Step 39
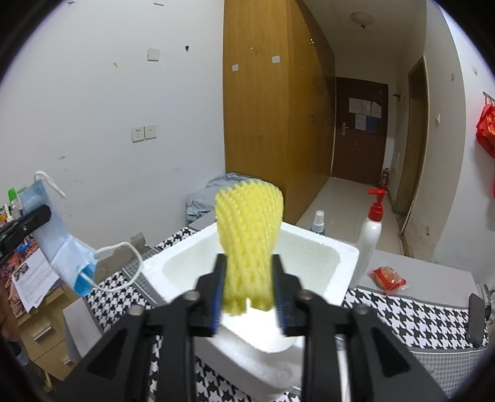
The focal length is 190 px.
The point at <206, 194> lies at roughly 1401mm from the camera.
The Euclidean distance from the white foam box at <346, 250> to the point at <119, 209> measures 1140mm.
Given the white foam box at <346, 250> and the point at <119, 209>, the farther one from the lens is the point at <119, 209>.
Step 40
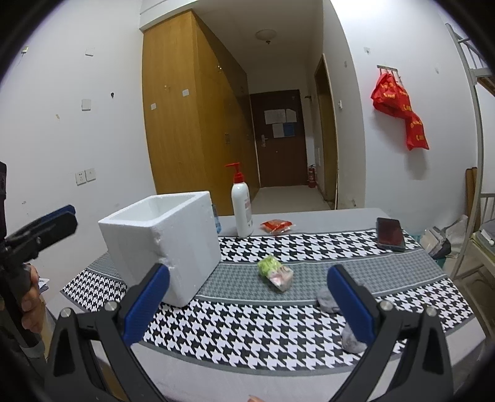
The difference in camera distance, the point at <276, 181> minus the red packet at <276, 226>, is 3515mm.
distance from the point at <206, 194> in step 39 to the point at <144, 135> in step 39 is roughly 633mm
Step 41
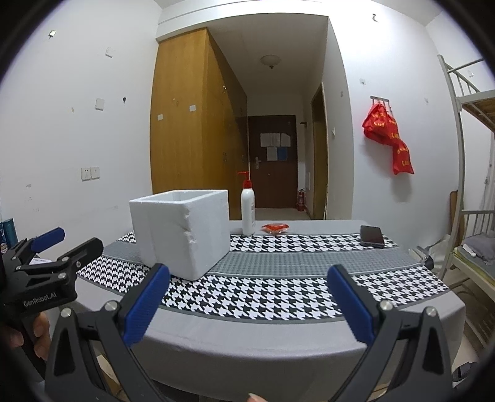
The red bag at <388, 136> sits 1091mm from the camera.
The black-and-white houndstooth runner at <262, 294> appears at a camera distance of 313mm.
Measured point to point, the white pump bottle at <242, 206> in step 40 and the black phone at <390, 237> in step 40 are 393mm apart.
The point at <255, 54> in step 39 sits 1091mm from the camera.
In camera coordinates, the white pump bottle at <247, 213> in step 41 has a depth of 582mm.
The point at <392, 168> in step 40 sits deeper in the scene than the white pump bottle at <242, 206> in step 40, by 621mm.
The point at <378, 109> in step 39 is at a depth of 2496mm.
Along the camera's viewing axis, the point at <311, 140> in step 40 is 3565mm out.
